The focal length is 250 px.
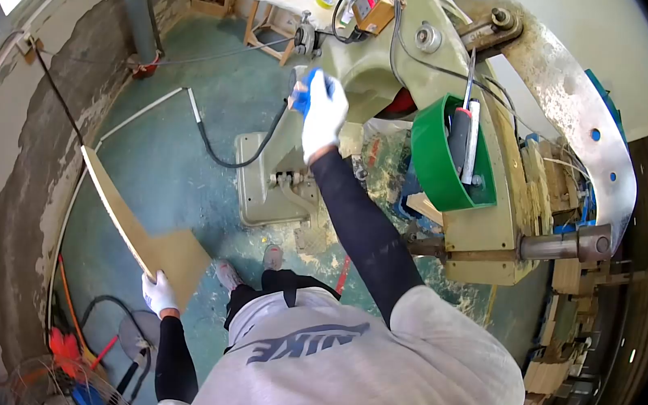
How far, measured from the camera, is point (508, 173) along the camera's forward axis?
0.816 feet

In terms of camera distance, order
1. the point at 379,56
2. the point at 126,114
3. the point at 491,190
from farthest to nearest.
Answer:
the point at 126,114
the point at 379,56
the point at 491,190

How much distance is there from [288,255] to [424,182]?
126.6 centimetres

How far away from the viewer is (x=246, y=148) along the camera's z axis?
132.6 centimetres

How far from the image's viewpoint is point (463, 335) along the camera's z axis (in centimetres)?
20.9

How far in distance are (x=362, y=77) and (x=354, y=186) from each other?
288 millimetres

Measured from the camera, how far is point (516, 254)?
0.797 ft

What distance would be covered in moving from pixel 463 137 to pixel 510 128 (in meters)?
0.123

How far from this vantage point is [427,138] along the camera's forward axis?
0.269 meters

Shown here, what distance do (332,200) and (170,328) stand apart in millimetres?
455

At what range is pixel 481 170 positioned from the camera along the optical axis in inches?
10.82

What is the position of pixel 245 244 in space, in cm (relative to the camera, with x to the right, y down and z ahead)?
(-45.5, 24.3, 137.3)

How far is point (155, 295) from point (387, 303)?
513 mm

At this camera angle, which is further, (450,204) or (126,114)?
(126,114)

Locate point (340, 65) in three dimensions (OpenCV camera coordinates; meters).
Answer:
(0.044, -0.331, 0.533)

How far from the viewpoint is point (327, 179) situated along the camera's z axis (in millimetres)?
375

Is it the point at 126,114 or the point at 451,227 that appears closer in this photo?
the point at 451,227

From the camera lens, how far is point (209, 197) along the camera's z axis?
4.228 feet

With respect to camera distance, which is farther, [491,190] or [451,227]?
[451,227]

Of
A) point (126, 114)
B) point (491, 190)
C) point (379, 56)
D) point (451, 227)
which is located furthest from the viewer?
point (126, 114)

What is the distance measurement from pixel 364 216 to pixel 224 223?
1128mm

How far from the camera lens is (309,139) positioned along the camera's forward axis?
37.2 cm

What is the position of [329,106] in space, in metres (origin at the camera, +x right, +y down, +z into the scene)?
(0.009, -0.147, 0.360)
